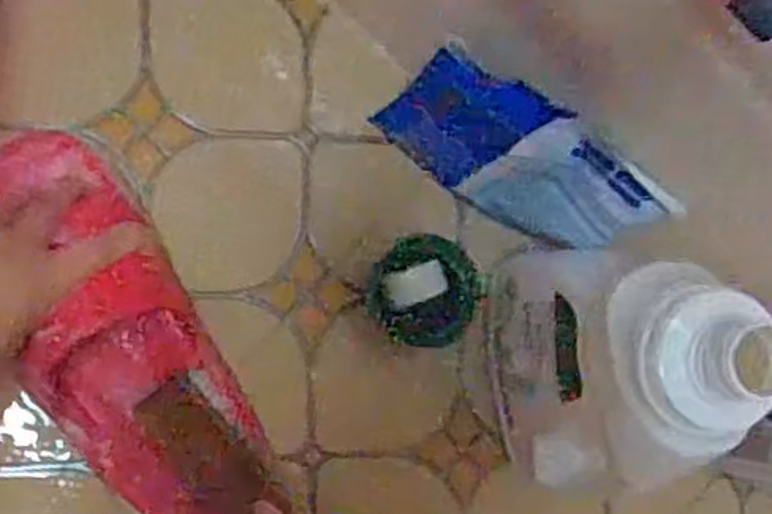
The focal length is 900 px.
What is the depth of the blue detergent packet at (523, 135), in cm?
52.9
